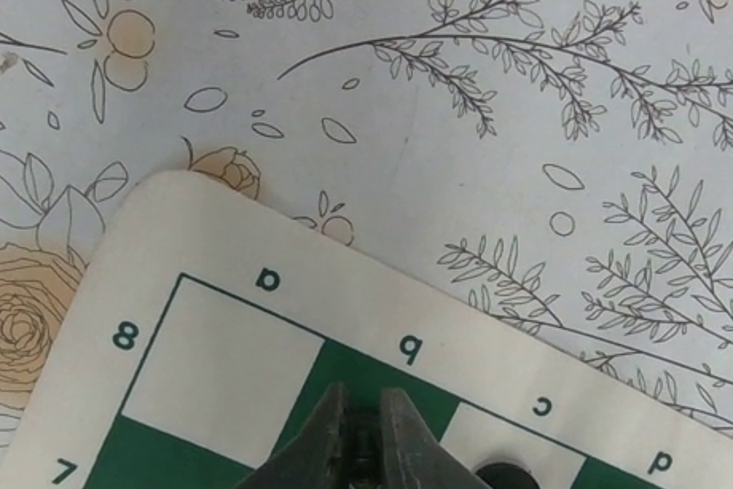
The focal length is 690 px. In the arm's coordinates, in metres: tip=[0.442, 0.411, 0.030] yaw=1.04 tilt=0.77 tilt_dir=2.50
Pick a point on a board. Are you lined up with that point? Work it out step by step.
Board: pixel (236, 312)
Going straight down, the gripper lands at: (360, 383)
Gap right in the image ≈ -0.029 m
Gap up in the image ≈ 0.019 m
Image right, in the arm's axes = (cos(yaw), sin(yaw)) = (cos(1.04), sin(1.04)) = (0.506, 0.862)
Image up, in the arm's axes = (-sin(yaw), cos(yaw)) = (-0.862, 0.506)
Move = gap right × image right + gap up × image up = -0.029 × (0.506, 0.862) + 0.019 × (-0.862, 0.506) = (-0.031, -0.015) m
New position = tip + move = (0.442, 0.411) + (-0.031, -0.015) = (0.411, 0.396) m
Distance to move = √((-0.031)² + (-0.015)²) = 0.034 m
Lined up (within 0.02 m)? 0.034 ≥ 0.02, so no
